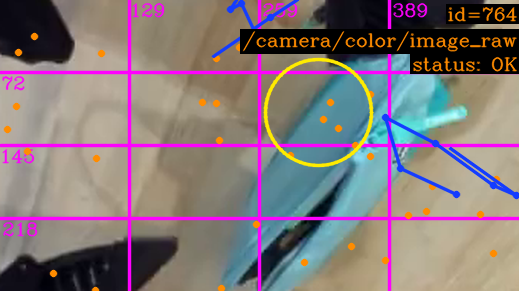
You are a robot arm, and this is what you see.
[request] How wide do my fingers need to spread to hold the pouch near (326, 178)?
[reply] 8.3 cm
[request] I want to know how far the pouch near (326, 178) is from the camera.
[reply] 35.6 cm
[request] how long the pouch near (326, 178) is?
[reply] 21.9 cm
